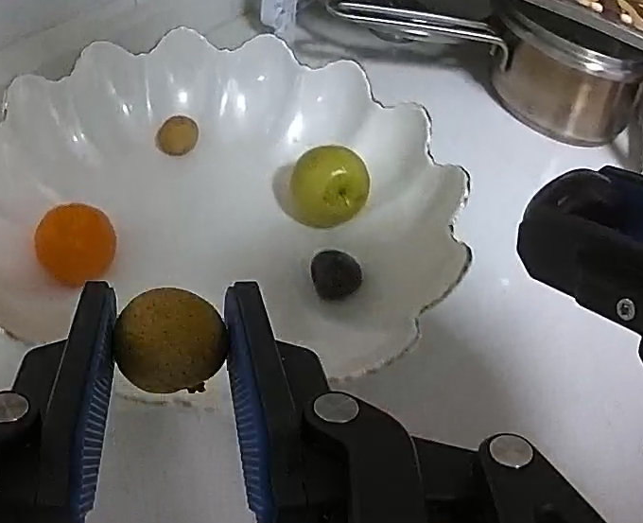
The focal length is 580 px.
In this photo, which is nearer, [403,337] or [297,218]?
[403,337]

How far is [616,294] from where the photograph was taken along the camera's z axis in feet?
0.382

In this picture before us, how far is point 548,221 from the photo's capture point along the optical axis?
0.135m

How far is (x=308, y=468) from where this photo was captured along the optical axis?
0.076 metres

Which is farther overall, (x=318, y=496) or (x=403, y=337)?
(x=403, y=337)

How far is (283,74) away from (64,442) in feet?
1.158

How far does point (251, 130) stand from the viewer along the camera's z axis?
39.3cm

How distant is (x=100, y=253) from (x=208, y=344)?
0.206 m

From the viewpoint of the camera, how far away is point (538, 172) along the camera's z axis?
451mm

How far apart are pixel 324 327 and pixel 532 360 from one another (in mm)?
130

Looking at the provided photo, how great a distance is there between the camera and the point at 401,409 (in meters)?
0.297

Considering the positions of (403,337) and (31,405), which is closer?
(31,405)

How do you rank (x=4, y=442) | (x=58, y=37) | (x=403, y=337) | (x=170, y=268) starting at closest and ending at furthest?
(x=4, y=442) < (x=403, y=337) < (x=170, y=268) < (x=58, y=37)

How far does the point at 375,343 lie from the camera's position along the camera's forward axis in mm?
263

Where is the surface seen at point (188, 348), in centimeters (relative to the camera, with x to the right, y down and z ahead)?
(-2.4, 1.6, 10.5)

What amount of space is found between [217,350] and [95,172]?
0.275 metres

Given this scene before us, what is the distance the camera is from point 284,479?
0.237 feet

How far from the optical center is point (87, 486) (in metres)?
0.071

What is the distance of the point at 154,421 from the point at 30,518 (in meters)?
0.214

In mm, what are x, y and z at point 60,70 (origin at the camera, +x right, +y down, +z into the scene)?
(-195, -143, 391)

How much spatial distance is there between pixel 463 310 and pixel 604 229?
22.4cm

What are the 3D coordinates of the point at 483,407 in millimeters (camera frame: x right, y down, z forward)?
(91, 81, 305)

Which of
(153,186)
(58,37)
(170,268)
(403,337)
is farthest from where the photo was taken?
(58,37)
